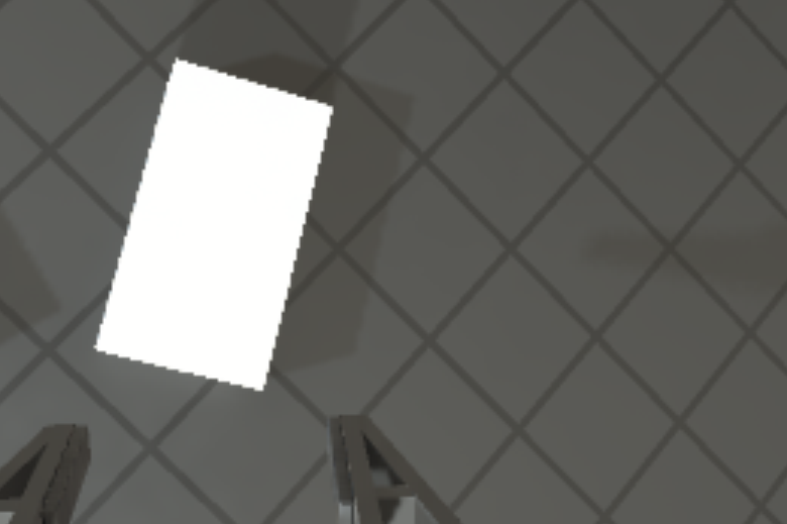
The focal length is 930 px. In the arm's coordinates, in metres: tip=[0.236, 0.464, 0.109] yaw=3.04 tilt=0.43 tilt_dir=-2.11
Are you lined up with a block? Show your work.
Block: at (216, 228)
Going straight down, the gripper lands at: (157, 386)
Error right in the image ≈ 0.015 m
Error up in the image ≈ 0.041 m
Image right, in the arm's axes = (cos(yaw), sin(yaw)) = (cos(3.04), sin(3.04)) = (-0.995, 0.101)
Image up, in the arm's axes = (-sin(yaw), cos(yaw)) = (-0.101, -0.995)
Move = error right * image right + error up * image up = 0.015 * (-0.995, 0.101) + 0.041 * (-0.101, -0.995) = (-0.019, -0.039) m
Goal = tip + move = (0.236, 0.464) + (-0.019, -0.039) = (0.217, 0.425) m
Distance to move = sqrt((-0.019)^2 + (-0.039)^2) = 0.043 m
Lined up (within 0.02 m)? 0.043 >= 0.02, so no
